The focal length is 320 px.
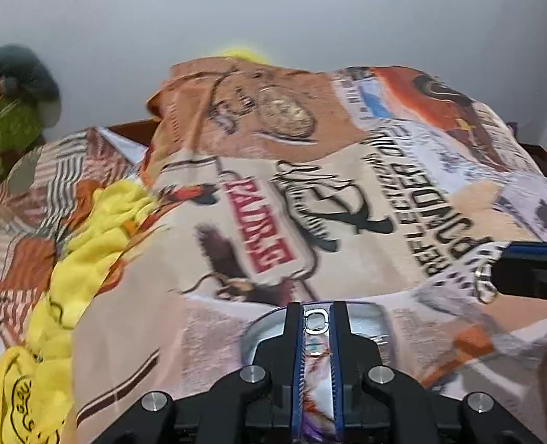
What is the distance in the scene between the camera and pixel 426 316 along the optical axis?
0.22m

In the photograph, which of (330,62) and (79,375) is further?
(330,62)

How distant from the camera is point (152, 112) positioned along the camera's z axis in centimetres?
70.6

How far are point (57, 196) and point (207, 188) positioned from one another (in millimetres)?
647

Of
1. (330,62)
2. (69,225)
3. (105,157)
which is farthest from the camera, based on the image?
(330,62)

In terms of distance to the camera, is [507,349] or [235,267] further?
[235,267]

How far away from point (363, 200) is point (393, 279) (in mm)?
96

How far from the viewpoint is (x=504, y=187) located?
1.139ft

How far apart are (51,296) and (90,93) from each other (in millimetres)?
1353

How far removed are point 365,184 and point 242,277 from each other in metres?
0.17

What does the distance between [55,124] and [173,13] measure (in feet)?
2.73

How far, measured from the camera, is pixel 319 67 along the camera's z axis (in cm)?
136.2

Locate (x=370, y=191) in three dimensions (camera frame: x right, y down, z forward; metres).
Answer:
(0.105, -0.034, 0.337)

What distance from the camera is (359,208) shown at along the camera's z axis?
316mm

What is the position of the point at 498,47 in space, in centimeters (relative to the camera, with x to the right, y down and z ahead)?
(119.5, -100.0, 125.5)

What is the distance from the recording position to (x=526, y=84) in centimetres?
139.5

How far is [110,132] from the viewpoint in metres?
0.82

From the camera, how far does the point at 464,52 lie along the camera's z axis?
129.7 cm

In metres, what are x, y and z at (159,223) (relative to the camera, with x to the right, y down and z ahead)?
(-0.109, 0.000, 0.295)

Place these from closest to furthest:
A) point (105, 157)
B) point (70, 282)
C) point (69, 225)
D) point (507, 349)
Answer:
point (507, 349), point (70, 282), point (69, 225), point (105, 157)

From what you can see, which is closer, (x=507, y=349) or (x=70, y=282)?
(x=507, y=349)

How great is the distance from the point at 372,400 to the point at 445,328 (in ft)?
0.51

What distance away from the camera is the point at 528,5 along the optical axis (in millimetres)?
1049
